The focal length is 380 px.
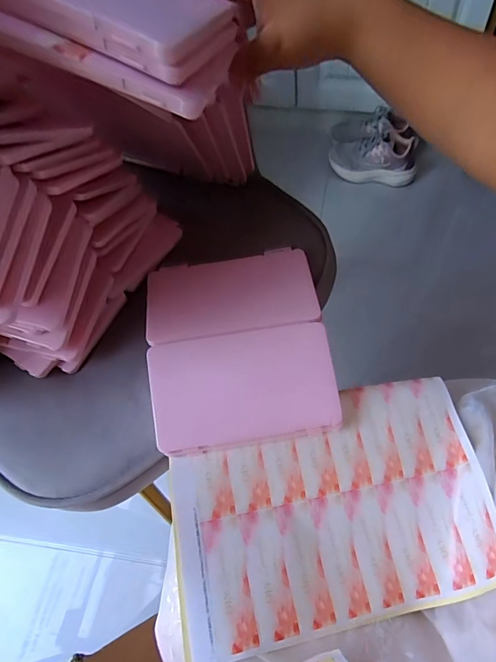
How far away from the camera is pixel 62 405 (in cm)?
39.7

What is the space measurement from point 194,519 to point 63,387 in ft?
0.64

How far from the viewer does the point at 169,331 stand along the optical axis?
40.0 cm

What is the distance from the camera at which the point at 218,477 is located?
33.9 cm

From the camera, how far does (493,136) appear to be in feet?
1.08

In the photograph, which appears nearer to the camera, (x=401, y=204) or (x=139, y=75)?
(x=139, y=75)

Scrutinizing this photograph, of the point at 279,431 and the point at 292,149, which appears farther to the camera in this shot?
the point at 292,149

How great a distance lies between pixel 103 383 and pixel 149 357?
6.0cm

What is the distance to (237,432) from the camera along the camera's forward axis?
1.153 ft

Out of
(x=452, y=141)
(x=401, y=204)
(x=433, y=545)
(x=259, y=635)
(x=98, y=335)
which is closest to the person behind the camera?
(x=259, y=635)

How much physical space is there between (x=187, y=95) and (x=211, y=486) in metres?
0.29

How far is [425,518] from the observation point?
1.025ft

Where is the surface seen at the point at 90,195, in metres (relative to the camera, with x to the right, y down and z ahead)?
(-0.140, -0.111, 0.417)

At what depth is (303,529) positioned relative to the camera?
31.1 centimetres

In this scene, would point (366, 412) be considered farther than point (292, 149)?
No

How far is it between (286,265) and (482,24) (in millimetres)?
1254

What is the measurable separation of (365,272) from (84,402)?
1.21 meters

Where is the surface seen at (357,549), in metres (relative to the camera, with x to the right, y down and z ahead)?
(0.103, 0.208, 0.301)

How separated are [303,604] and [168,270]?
37.4cm

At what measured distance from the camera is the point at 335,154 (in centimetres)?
126.7

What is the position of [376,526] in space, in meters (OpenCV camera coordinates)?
(0.124, 0.191, 0.312)

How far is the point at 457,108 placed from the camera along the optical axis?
0.34 meters

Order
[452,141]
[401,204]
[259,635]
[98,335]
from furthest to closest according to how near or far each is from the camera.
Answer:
[401,204] → [98,335] → [452,141] → [259,635]
